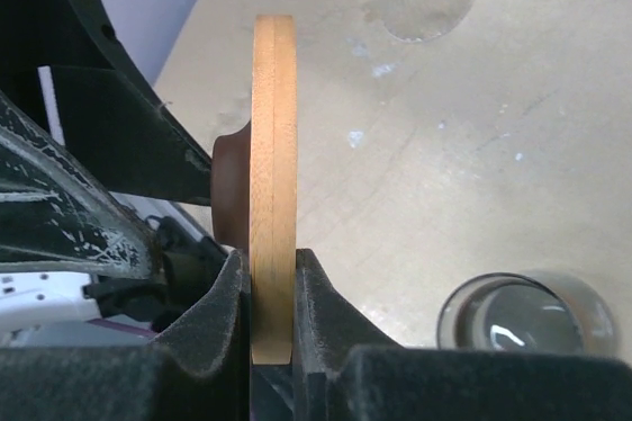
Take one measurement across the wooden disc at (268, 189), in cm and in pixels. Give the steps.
Actual size: about 1.1 cm
Edges: (249, 189), (295, 190)
Size in the image = sqrt((295 - 249)^2 + (190 - 189)^2) = 46 px
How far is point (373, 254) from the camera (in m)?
0.448
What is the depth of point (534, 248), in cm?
36.8
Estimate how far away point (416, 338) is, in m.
0.411
